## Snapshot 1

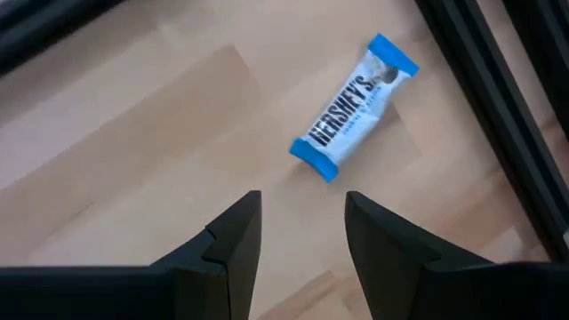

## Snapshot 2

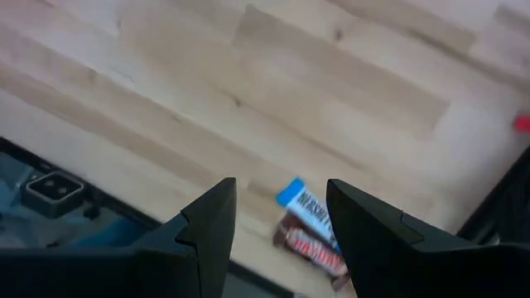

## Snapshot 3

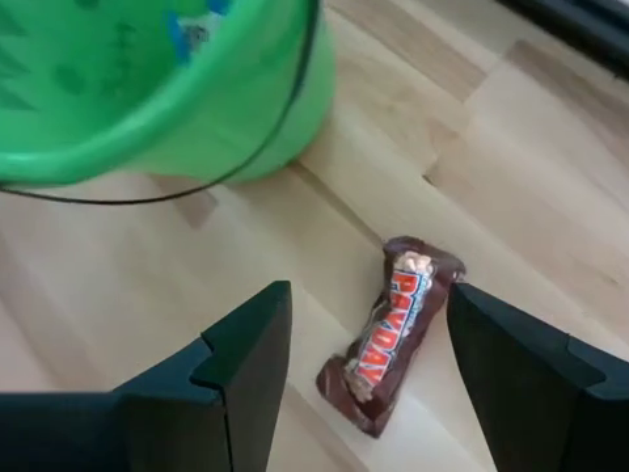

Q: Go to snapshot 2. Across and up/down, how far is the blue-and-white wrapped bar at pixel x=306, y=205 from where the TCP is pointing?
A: Move 3.6cm to the right and 10.9cm down to align with the blue-and-white wrapped bar at pixel x=306, y=205.
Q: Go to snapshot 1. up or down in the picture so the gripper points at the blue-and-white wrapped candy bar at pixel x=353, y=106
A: Move the hand up.
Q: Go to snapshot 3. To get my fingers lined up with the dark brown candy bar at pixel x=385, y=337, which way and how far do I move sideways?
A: 1.0cm to the right to line up with the dark brown candy bar at pixel x=385, y=337.
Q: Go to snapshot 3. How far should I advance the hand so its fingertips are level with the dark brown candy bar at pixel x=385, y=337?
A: Close to 7.4cm.
